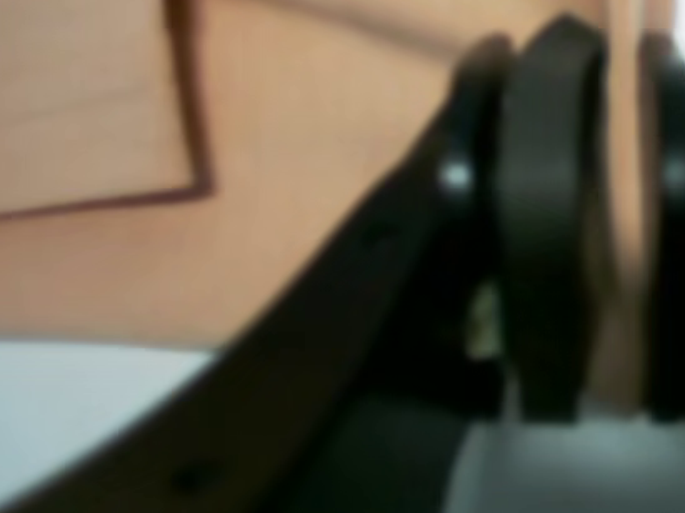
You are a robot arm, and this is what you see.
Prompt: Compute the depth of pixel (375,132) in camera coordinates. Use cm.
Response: 13 centimetres

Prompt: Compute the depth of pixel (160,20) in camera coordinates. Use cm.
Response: 13 centimetres

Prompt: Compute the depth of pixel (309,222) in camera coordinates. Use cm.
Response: 13 centimetres

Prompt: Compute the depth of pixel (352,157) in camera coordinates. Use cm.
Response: 13 centimetres

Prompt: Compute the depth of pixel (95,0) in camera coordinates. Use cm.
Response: 14 centimetres

